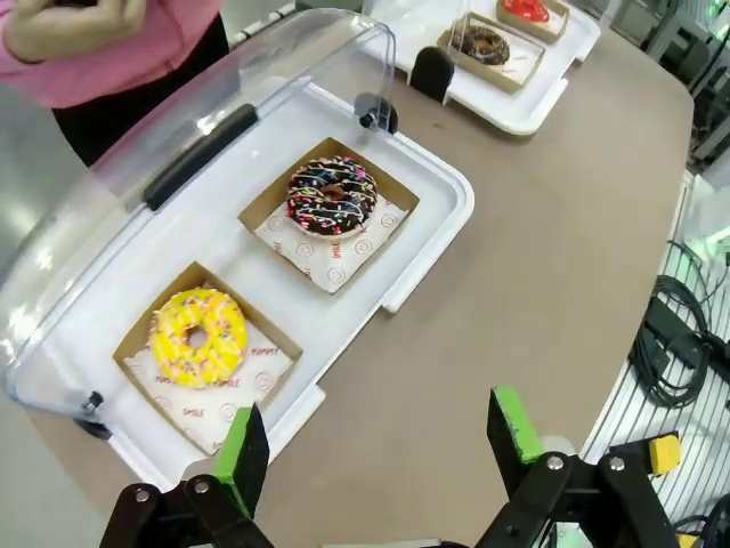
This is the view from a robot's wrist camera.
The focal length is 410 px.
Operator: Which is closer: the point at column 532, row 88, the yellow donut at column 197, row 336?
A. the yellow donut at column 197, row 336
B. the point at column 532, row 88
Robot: A
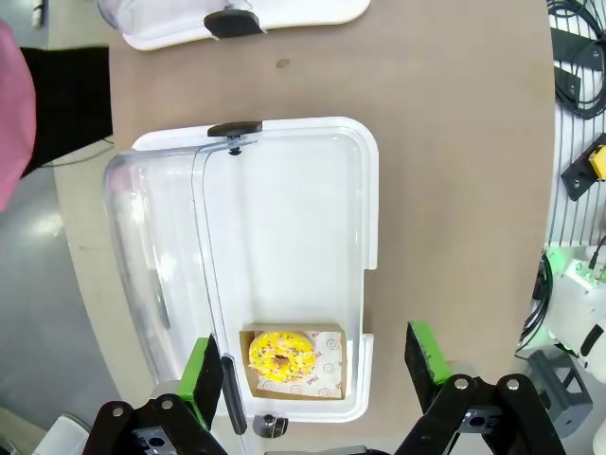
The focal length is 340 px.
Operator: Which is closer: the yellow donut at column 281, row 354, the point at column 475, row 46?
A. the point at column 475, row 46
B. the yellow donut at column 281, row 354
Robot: A
